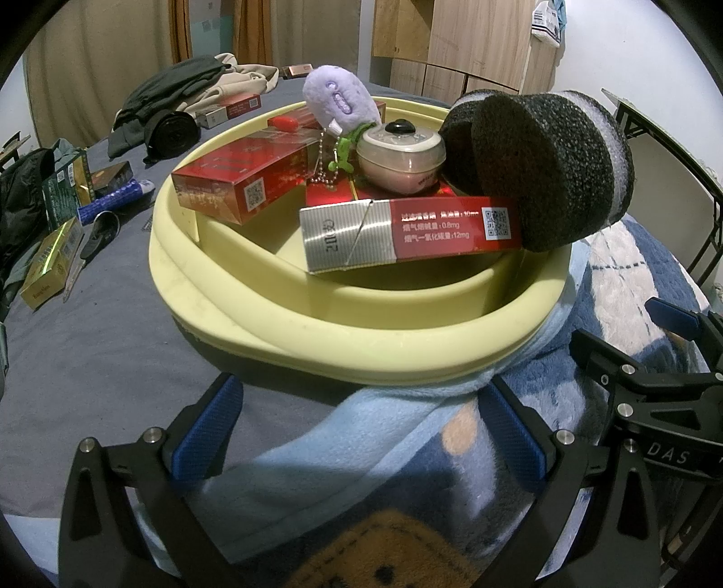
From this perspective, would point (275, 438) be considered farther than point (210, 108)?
No

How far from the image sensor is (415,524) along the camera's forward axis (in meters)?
0.070

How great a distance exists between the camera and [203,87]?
29.1 centimetres

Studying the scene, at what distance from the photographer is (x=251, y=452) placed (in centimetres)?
8.7

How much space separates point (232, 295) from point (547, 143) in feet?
0.368

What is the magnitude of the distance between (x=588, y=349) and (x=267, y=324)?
0.141 meters

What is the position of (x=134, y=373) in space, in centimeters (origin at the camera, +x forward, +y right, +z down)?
(10.1, -11.1, 3.9)

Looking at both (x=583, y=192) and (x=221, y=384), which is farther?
(x=221, y=384)

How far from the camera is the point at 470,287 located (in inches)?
3.52

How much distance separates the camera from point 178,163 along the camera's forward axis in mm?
232

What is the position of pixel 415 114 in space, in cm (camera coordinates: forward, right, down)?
(22.0, 5.5, -17.3)

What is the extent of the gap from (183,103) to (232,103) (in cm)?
11.3

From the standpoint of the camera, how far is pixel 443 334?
72 millimetres

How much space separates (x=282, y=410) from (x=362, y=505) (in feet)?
0.156

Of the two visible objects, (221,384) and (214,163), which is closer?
(221,384)

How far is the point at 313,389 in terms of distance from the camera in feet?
0.344

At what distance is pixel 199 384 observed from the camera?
103 millimetres

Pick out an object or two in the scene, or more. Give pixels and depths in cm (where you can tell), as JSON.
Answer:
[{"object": "pink round case", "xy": [400, 156], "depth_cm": 9.9}, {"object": "purple plush keychain", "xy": [339, 100]}, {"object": "yellow plastic basin", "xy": [362, 333]}, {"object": "red box", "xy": [235, 179], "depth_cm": 9.7}, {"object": "blue tube", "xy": [113, 199]}, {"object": "silver-and-red carton", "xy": [407, 233], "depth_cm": 8.5}]
